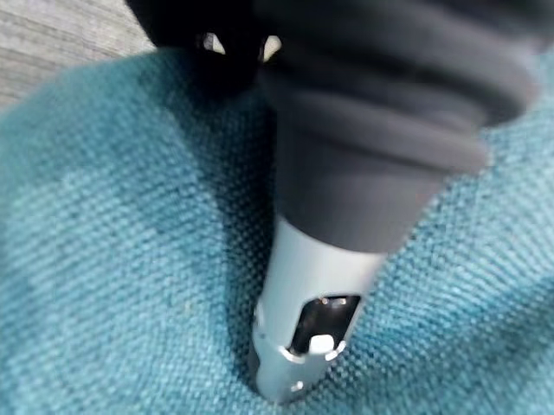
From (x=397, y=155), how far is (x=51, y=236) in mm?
78

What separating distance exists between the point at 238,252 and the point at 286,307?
21mm

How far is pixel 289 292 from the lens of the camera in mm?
72

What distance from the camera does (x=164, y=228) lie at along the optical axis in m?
0.070

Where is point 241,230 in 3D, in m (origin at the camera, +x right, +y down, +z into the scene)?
(-0.012, 0.002, 0.080)

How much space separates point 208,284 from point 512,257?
8.2 centimetres

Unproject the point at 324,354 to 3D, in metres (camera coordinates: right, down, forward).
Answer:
(0.012, 0.037, 0.077)

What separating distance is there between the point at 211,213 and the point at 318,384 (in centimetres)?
6.1

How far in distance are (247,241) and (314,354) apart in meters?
0.038

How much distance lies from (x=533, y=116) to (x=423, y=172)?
1.59 inches

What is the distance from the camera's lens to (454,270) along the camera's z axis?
73 mm

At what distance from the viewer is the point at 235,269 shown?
80 millimetres

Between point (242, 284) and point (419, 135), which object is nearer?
point (419, 135)

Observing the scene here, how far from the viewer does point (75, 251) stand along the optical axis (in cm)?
6.4

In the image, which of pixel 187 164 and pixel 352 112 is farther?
pixel 187 164

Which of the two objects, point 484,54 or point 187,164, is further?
point 187,164

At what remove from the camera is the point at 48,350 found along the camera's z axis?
2.43 inches

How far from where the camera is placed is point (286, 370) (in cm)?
7.9

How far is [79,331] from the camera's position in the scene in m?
0.064

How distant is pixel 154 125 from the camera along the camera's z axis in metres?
0.069

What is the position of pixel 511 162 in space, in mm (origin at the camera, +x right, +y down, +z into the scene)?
(59, -16, 70)
